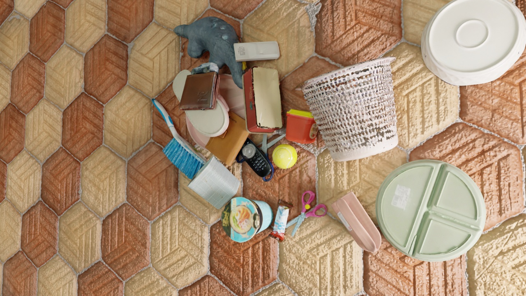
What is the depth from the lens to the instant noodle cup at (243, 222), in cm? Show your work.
Opposite edges: (220, 218), (273, 218)
True size across the line of sight ≈ 13.7 cm
Size in the image = 273 - 220 = 53 px
Focal length ≈ 380 px
Depth = focal length × true size / size in the image = 380 × 13.7 / 53 = 98.2 cm
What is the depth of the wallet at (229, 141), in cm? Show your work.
Opposite edges: (244, 119), (216, 157)
True size across the line of sight ≈ 12.9 cm
Size in the image = √((244 - 216)² + (157 - 119)²) = 47 px
Depth = focal length × true size / size in the image = 380 × 12.9 / 47 = 104.3 cm
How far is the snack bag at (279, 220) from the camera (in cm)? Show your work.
Opposite edges: (286, 201), (276, 239)
True size across the line of sight ≈ 10.3 cm
Size in the image = √((286 - 276)² + (239 - 201)²) = 39 px
Depth = focal length × true size / size in the image = 380 × 10.3 / 39 = 100.4 cm
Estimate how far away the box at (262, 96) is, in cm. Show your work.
Opposite edges: (260, 66), (265, 133)
True size across the line of sight ≈ 17.6 cm
Size in the image = √((265 - 260)² + (133 - 66)²) = 67 px
Depth = focal length × true size / size in the image = 380 × 17.6 / 67 = 99.8 cm
